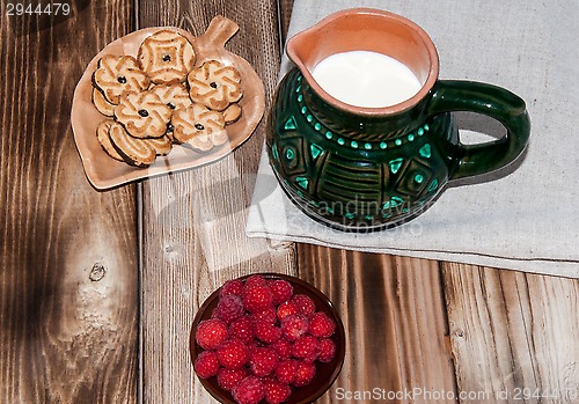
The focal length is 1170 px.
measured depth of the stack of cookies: 890 millimeters.
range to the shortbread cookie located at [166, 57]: 895 millimeters.
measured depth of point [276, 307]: 809 millimeters.
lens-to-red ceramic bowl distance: 799 millimeters.
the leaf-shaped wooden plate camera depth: 883 millimeters.
